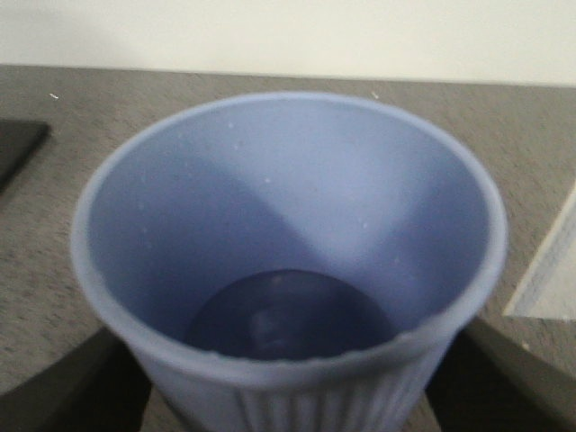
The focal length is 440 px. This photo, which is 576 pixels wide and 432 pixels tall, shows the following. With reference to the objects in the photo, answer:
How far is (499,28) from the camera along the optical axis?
1.192 ft

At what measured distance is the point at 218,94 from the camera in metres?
0.377

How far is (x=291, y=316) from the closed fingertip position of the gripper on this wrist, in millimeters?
33

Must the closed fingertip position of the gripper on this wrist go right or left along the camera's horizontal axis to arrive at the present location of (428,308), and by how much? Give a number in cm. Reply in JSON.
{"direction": "right", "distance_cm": 3.3}

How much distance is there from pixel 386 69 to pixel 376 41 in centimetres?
2.7

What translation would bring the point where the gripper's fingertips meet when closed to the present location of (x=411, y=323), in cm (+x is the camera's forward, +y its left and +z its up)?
(0.7, -3.3, -0.1)

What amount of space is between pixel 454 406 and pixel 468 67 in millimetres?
356

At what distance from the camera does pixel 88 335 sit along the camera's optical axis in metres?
0.209

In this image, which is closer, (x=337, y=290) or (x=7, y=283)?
(x=337, y=290)

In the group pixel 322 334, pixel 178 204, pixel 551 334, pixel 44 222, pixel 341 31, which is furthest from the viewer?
pixel 341 31

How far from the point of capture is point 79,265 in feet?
0.277

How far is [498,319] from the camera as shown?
21.8 centimetres

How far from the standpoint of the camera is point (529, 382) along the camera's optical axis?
0.237ft

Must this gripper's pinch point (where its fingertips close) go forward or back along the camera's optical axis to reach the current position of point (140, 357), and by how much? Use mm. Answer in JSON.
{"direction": "back", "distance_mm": 41}

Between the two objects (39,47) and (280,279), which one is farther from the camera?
(39,47)

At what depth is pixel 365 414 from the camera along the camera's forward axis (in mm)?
77

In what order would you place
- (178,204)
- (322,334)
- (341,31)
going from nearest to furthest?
(178,204) < (322,334) < (341,31)

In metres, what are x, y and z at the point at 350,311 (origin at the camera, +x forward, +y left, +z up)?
(0.148, -0.020, -0.035)

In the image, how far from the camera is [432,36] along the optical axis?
37.3cm

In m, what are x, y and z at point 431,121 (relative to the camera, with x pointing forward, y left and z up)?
(0.348, -0.110, 0.067)

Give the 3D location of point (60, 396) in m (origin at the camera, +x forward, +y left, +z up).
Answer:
(0.071, 0.037, -0.030)

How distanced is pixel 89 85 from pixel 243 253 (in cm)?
31.5

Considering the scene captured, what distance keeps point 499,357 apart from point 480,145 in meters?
0.277

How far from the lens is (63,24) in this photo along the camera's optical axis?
391mm

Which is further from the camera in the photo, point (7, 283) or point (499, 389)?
point (7, 283)

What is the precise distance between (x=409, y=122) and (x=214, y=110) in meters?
0.052

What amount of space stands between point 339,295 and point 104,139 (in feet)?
0.822
